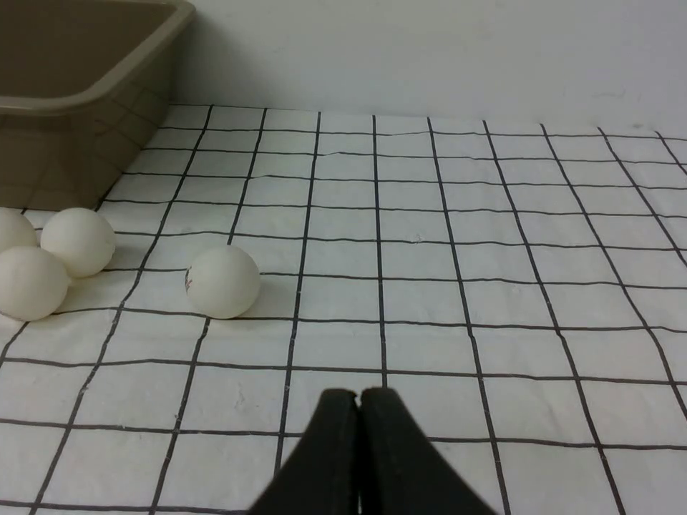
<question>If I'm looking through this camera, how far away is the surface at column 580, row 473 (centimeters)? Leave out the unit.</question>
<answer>28.0</answer>
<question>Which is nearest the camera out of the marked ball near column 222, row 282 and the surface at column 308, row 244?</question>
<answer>marked ball near column 222, row 282</answer>
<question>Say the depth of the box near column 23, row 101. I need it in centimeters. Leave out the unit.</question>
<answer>36.8</answer>
